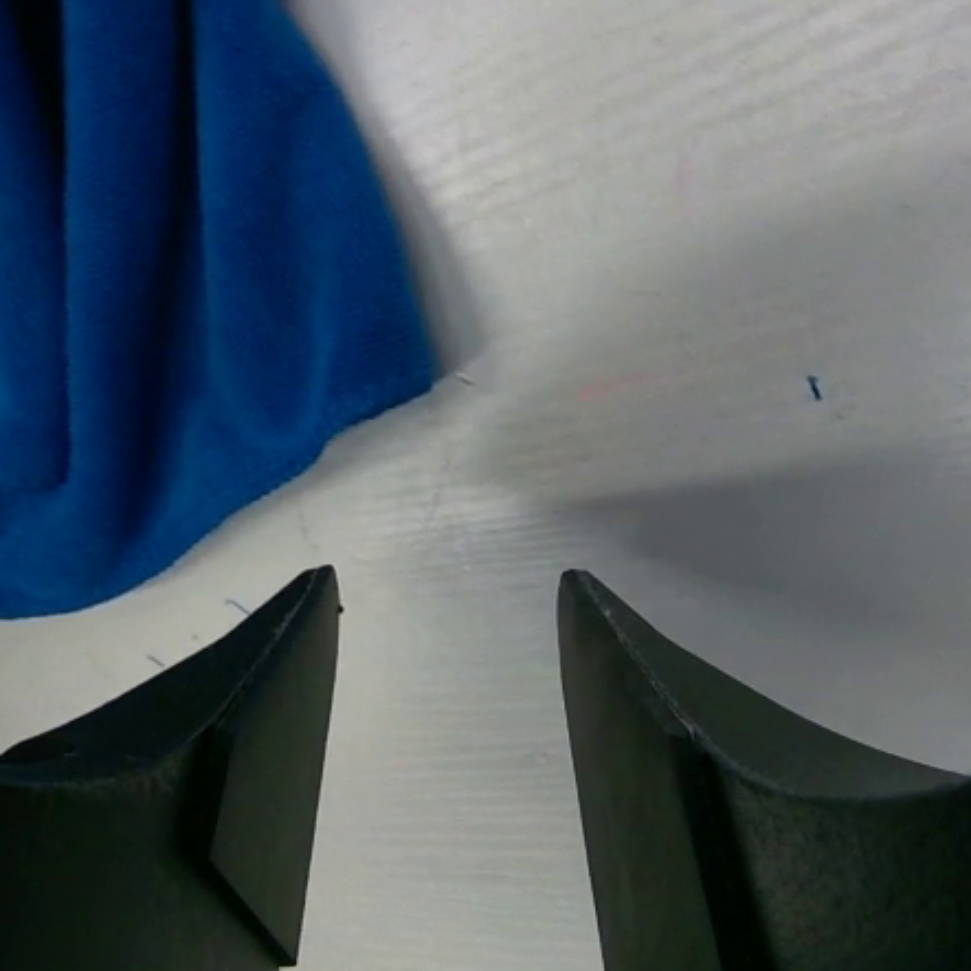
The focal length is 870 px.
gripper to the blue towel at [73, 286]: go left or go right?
left
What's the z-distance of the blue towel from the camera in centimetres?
16.8
